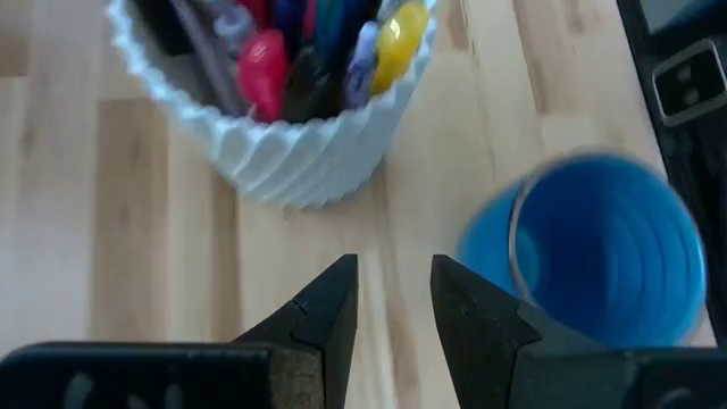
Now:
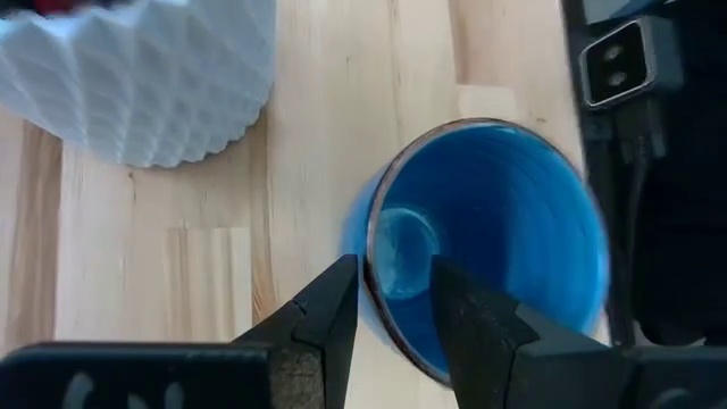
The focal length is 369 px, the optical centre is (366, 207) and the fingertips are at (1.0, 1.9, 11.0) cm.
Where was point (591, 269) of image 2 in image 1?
[692, 277]
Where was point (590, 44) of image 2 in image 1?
[658, 67]
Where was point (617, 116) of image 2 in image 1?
[697, 128]
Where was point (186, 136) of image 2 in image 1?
[331, 181]
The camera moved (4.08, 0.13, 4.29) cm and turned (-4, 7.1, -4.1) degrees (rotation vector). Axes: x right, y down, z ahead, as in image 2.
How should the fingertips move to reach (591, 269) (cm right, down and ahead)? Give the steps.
Match in image 1: (692, 277)
Lens distortion: too large to triangulate
Depth by eye ≈ 12.6 cm
Right of the camera = (x − centre x) × depth ÷ focal length = (591 − 366) × 12.6 ÷ 369 = 7.7 cm
Down from the camera = (y − centre y) × depth ÷ focal length = (269 − 207) × 12.6 ÷ 369 = 2.1 cm
From the fingertips = (right, down, depth) − fingertips = (7.7, 2.1, 12.6) − (1.0, 1.9, 11.0) = (6.7, 0.2, 1.6) cm
Between the fingers? no
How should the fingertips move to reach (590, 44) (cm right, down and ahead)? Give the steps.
Match in image 1: (658, 67)
Lens distortion: small
Without the rotation = (658, 67) rotated by (4, -7.1, 4.1) degrees = (605, 69)
Parallax in y = 69 − 44 = 25 px
Pixels from centre = 69 − 207 = -138 px
Depth = (focal length × move down − pixels from centre × move ahead) ÷ parallax = (369 × 0.13 − (-138) × 4.29) ÷ 25 = (47.97 − (-592.02)) ÷ 25 = 639.99 ÷ 25 = 25.6 cm
Right of the camera ≈ 15.8 cm
Down from the camera ≈ -11.5 cm
From the fingertips = (right, down, depth) − fingertips = (15.8, -11.5, 25.6) − (1.0, 1.9, 11.0) = (14.8, -13.4, 14.6) cm
Between the fingers? no
